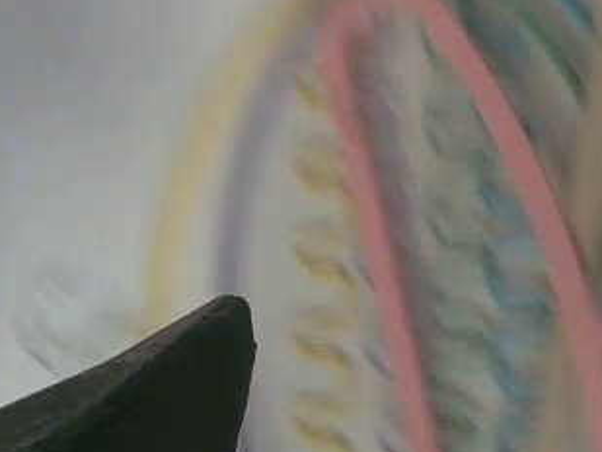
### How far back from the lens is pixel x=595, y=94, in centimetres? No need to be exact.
40 centimetres

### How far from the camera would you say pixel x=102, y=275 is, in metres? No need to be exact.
0.54 metres

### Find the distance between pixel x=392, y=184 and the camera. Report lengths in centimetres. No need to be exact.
46 centimetres

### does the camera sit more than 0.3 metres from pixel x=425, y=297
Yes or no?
yes

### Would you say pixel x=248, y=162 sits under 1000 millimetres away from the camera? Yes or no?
yes

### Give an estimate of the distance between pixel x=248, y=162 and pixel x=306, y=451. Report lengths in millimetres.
167 millimetres

